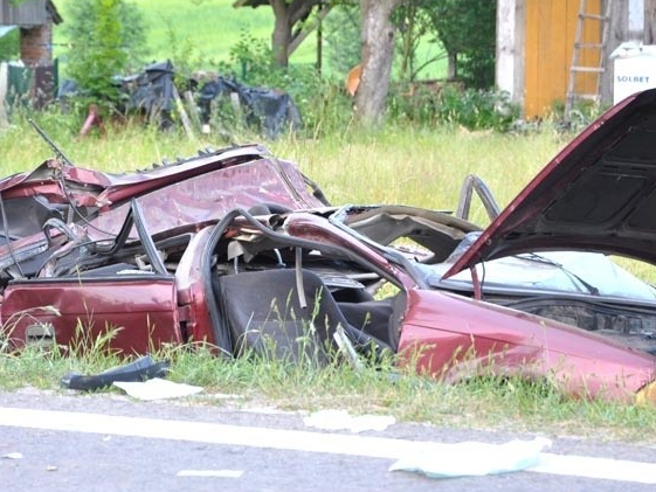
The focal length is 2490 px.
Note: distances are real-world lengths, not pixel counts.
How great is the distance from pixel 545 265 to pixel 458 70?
45.4 metres

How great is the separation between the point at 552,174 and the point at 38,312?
338 cm

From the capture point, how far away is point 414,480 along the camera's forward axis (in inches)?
344

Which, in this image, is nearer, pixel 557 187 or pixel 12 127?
pixel 557 187

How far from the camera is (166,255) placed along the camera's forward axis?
1437 cm

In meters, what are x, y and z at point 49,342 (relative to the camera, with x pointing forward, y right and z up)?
(13.19, -1.47, -0.51)

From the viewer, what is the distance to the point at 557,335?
10.8 metres

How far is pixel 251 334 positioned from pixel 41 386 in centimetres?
149

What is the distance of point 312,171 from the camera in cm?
2730

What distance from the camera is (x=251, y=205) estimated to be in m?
15.8

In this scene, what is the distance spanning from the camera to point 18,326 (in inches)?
525

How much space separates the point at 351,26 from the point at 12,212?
5923 cm

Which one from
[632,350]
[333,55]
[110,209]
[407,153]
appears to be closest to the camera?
[632,350]

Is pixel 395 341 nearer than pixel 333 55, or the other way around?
pixel 395 341

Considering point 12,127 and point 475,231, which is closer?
point 475,231

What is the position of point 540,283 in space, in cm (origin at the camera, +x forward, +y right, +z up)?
(1314, 112, -20)

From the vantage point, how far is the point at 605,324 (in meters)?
12.8

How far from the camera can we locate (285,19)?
6182 cm

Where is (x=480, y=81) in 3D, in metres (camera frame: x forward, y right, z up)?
(57.52, 3.51, 3.81)

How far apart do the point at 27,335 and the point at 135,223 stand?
89cm

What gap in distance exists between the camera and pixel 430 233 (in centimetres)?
1498

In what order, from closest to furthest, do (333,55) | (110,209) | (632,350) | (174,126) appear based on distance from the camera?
(632,350)
(110,209)
(174,126)
(333,55)

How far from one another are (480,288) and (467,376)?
102 centimetres
